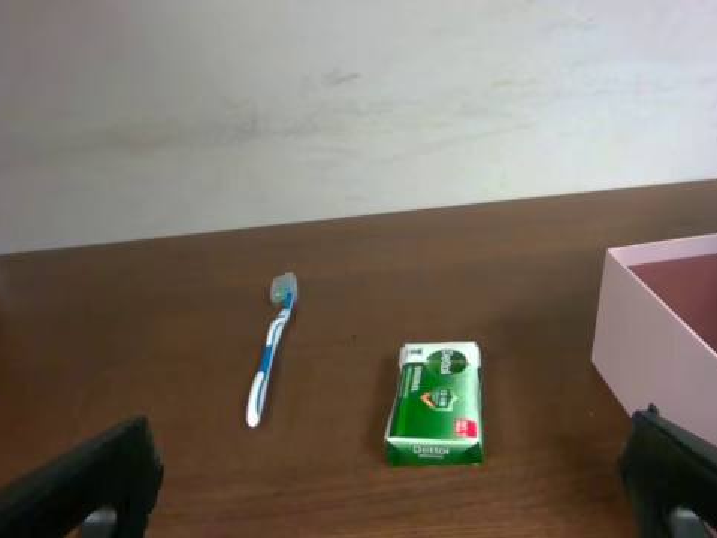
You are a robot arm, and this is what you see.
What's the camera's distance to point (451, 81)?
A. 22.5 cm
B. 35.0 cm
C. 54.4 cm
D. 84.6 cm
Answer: C
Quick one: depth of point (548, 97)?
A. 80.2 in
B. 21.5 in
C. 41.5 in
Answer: B
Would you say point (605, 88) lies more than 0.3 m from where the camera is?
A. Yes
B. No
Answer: A
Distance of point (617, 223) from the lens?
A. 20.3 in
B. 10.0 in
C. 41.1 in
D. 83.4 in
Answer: A
